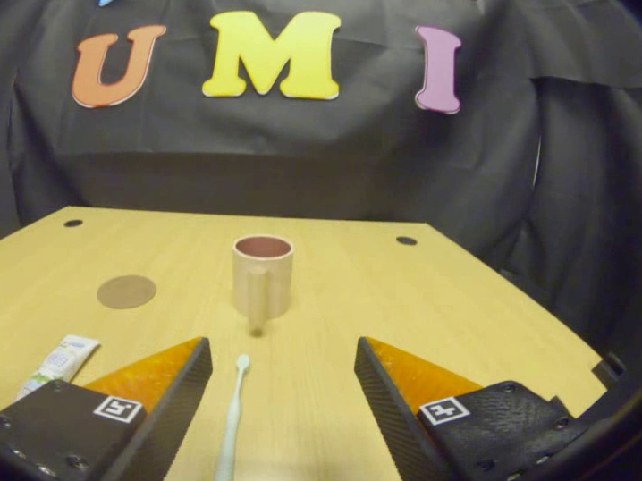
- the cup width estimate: 68 millimetres
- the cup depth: 294 millimetres
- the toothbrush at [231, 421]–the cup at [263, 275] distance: 171 millimetres
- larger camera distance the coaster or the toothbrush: The coaster
